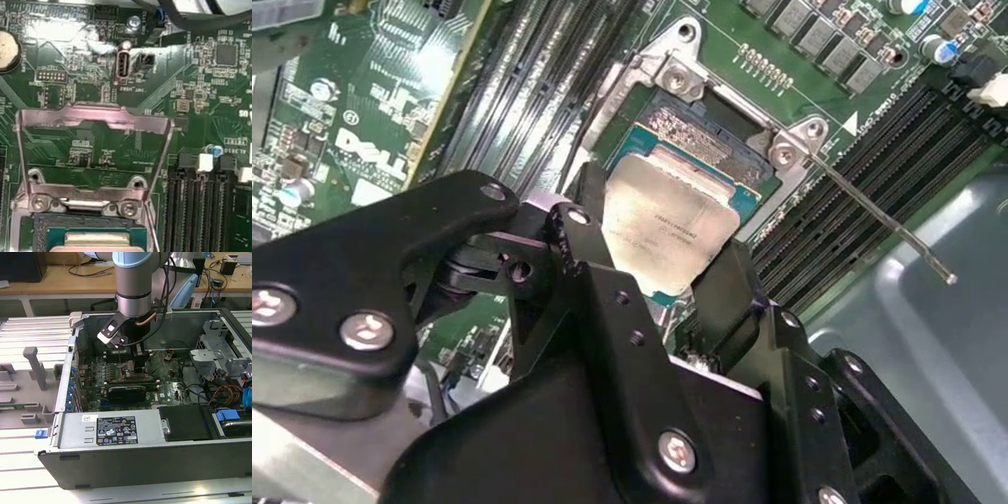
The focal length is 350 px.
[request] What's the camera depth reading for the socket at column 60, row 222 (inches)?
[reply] approximately 6.1 inches
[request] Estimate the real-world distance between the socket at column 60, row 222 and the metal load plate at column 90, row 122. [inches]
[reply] approximately 2.3 inches
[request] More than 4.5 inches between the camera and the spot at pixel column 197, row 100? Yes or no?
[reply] yes
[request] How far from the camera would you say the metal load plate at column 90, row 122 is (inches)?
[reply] approximately 7.5 inches
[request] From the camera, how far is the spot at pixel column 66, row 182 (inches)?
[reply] approximately 7.2 inches
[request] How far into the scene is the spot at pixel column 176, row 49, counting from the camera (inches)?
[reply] approximately 7.8 inches
